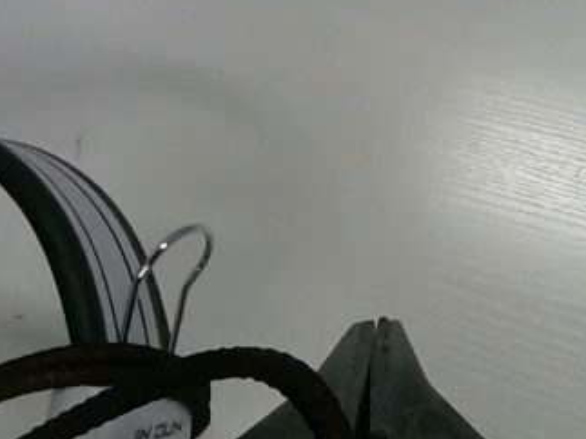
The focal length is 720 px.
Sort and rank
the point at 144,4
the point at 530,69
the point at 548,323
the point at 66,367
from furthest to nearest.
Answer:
1. the point at 144,4
2. the point at 530,69
3. the point at 548,323
4. the point at 66,367

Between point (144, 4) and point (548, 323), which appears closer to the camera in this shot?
point (548, 323)

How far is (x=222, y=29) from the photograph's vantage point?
0.38 m

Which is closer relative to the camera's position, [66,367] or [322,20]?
[66,367]

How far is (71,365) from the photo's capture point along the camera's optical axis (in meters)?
0.15

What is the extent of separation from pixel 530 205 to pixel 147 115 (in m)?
0.20

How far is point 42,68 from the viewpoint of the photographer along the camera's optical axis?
389 millimetres

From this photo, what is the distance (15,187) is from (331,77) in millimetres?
216

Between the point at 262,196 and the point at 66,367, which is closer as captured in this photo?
the point at 66,367

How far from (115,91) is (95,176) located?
0.04 metres

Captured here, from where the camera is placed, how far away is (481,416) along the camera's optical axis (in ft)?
1.06

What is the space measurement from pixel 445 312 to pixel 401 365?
0.23m

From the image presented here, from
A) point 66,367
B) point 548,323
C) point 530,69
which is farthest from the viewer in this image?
point 530,69

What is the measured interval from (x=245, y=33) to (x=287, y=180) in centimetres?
8.0

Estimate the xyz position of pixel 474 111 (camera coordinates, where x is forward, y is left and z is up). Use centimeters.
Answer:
(35.0, -9.0, 5.4)

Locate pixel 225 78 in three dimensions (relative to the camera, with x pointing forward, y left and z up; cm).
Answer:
(37.3, 3.3, 7.1)

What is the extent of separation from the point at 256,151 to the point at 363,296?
90 mm

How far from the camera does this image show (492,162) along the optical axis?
344 millimetres

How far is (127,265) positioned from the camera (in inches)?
7.37

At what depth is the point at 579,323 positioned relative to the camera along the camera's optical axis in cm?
32.4

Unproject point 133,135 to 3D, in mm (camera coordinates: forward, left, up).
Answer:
(376, 78, 42)

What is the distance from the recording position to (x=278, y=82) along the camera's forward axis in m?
0.37

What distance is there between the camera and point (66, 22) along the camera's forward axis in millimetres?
392
